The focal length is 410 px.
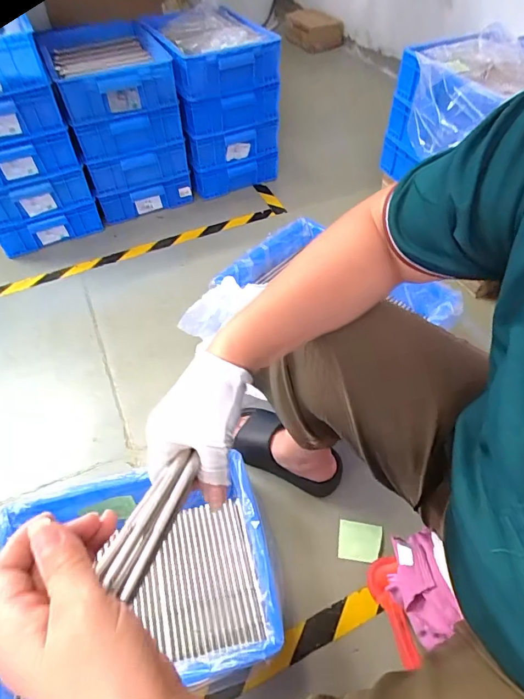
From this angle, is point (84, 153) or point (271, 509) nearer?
point (271, 509)

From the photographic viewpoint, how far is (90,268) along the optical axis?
1139 mm

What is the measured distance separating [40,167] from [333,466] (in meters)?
0.973

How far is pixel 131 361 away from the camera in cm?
96.5

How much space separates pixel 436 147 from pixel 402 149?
0.694ft

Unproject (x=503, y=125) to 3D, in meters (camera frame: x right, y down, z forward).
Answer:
(0.147, -0.136, 0.251)

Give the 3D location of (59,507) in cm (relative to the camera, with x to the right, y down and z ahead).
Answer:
(-33.6, 26.1, 68.4)

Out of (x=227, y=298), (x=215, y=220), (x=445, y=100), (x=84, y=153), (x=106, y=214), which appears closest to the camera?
(x=227, y=298)

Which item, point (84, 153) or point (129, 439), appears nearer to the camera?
point (129, 439)

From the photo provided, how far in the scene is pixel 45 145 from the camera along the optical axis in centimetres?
97.7

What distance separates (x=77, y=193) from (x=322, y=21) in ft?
5.370

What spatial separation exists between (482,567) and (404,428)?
170 millimetres

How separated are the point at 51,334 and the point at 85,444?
1.053ft

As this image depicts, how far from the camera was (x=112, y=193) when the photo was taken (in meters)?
1.158

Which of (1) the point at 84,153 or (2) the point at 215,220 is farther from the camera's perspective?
(2) the point at 215,220

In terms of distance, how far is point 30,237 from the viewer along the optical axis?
1138mm

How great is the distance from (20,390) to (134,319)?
0.995 feet

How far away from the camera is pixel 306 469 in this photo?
0.719 meters

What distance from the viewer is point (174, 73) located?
3.296 feet

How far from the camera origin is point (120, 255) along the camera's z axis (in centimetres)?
120.5

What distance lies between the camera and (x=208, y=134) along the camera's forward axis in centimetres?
117.2

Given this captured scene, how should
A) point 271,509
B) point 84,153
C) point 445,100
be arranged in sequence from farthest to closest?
point 84,153, point 445,100, point 271,509

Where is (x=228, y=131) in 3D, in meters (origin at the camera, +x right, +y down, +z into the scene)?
(-0.097, -0.629, 1.194)
